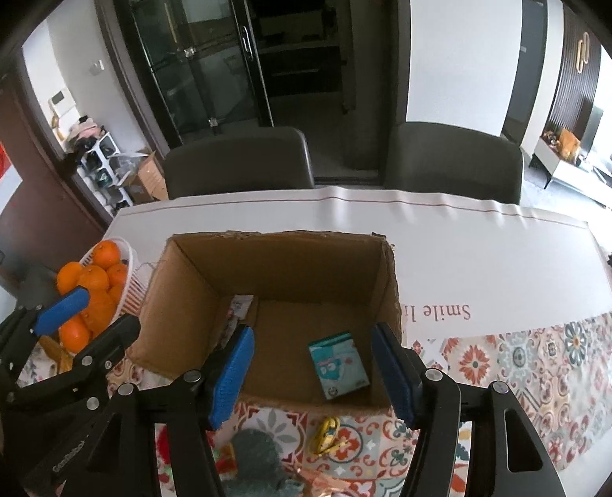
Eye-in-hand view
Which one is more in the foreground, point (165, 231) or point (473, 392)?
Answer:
point (473, 392)
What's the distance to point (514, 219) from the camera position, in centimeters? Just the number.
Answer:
37.9
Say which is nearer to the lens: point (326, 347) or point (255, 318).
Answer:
point (326, 347)
